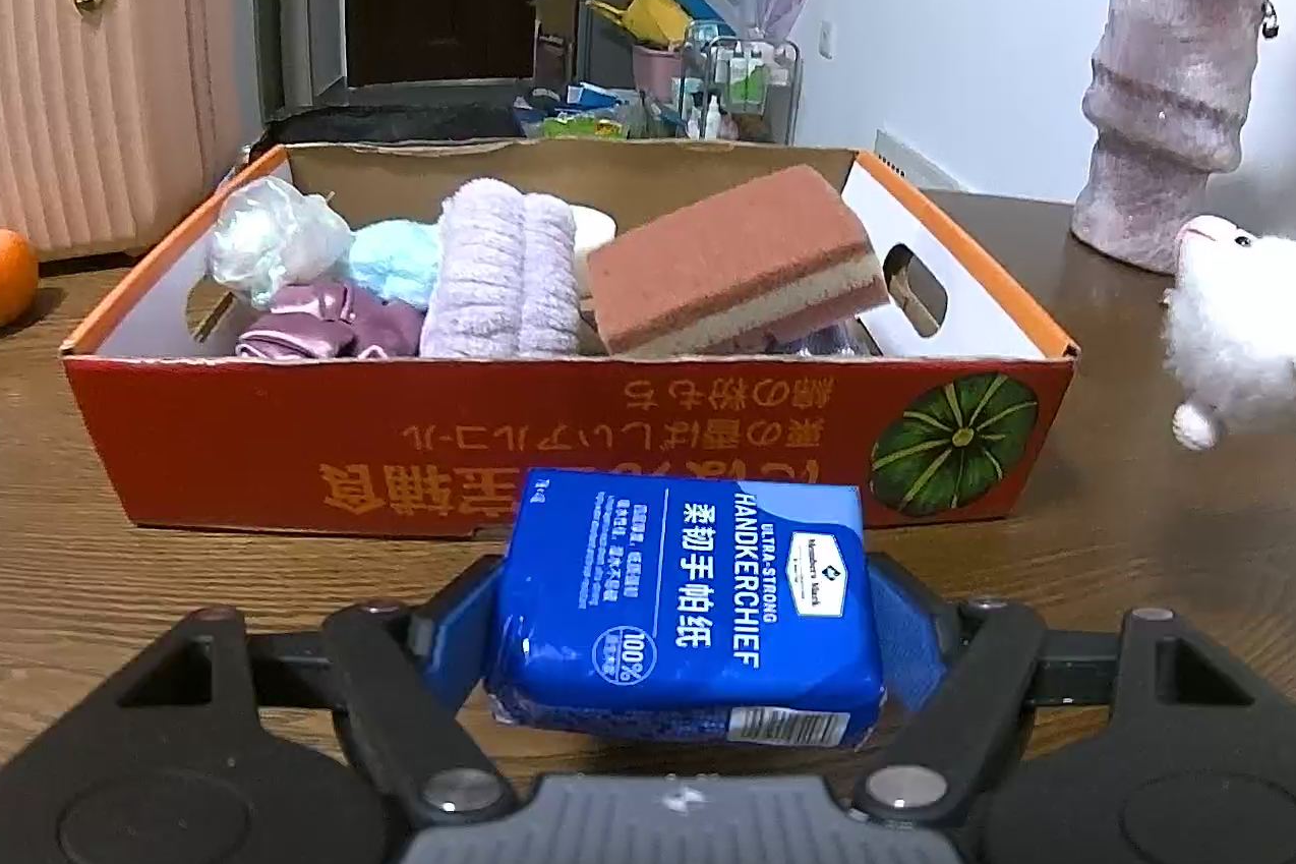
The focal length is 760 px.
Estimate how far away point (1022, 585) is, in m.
0.23
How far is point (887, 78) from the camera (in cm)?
142.4
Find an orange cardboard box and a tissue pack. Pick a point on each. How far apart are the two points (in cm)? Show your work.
Orange cardboard box: at (209, 439), depth: about 19.7 cm
Tissue pack: at (660, 609), depth: about 12.6 cm
Gap in the image plane: about 14.1 cm
Depth gap = 19.7 - 12.6 = 7.1 cm
Total distance = sqrt(gap in the image plane^2 + depth gap^2) = sqrt(14.1^2 + 7.1^2) = 15.8 cm
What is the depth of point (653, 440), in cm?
21.7
